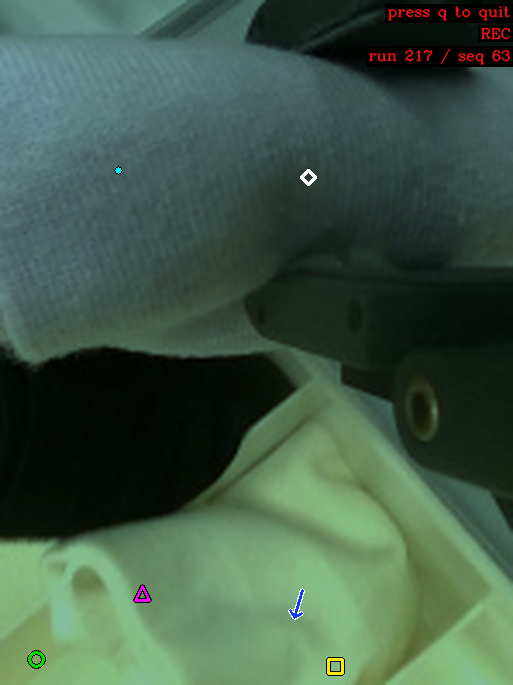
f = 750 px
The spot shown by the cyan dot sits seven centimetres from the camera.
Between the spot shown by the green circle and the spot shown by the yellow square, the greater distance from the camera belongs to the spot shown by the green circle.
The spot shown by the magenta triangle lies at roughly fifteen centimetres from the camera.
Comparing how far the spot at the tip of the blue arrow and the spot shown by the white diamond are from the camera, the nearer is the spot shown by the white diamond.
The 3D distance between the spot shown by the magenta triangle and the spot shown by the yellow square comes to four centimetres.
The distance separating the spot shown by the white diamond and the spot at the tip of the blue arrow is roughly ten centimetres.
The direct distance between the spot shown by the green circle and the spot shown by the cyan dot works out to sixteen centimetres.
